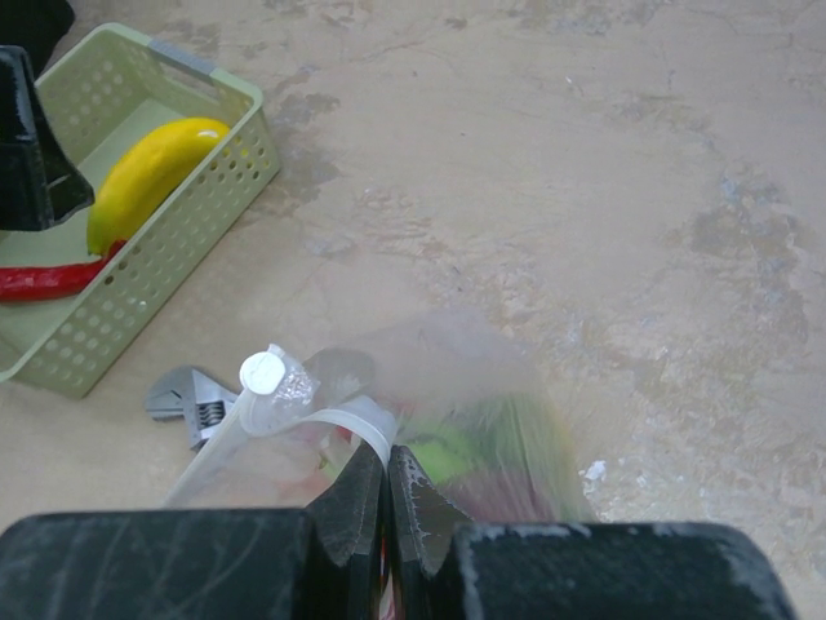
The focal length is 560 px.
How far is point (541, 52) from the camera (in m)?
0.537
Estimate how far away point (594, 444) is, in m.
0.386
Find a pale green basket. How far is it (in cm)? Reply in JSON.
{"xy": [124, 84], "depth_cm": 54.9}
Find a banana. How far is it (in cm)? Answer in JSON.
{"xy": [154, 167], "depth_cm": 46.2}
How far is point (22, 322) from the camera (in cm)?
49.0
